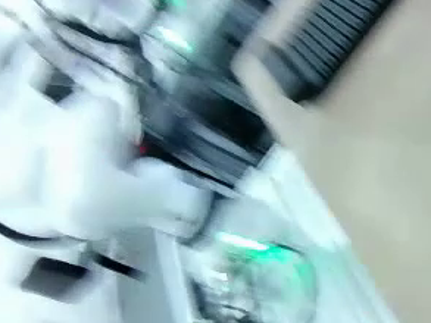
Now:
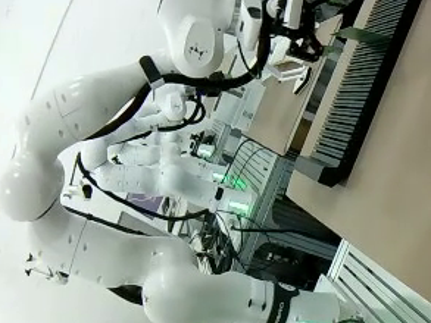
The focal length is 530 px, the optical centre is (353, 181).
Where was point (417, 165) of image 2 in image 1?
[426, 138]
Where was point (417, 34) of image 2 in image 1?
out of view
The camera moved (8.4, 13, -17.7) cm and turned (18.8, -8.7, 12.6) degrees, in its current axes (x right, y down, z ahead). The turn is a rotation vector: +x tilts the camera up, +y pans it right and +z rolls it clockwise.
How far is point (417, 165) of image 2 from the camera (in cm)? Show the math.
Same point in image 1: (426, 138)
Lens distortion: small
With the camera's turn undone = (426, 138) rotated by (-18.8, 8.7, -12.6) degrees = (521, 290)
Shift in y = 290 - 165 = 125 px
Pixels from centre = 290 - 181 = 109 px
Depth = (focal length × move down - pixels from centre × move ahead) / shift = (530 × 13 - 109 × (-17.7)) / 125 = (6890 - (-1929.3)) / 125 = 8819.3 / 125 = 70.6 cm
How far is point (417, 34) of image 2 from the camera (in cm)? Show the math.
Same point in image 1: out of view, so can't triangulate
Depth by eye ≈ 85.9 cm
